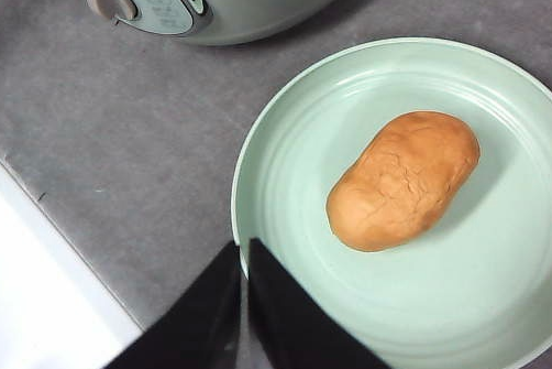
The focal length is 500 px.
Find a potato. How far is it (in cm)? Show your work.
Pixel: (405, 177)
Edges: (349, 246), (457, 118)
Size in pixels = √((457 - 349)² + (246 - 118)²) = 167 px
Actual size ≈ 8.8 cm
Depth = focal length × actual size / size in pixels = 500 × 8.8 / 167 = 26.3 cm
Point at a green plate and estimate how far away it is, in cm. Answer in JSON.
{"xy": [461, 304], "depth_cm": 27.2}
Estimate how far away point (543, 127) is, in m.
0.280
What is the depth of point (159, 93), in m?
0.390
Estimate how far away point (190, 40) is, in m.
0.353
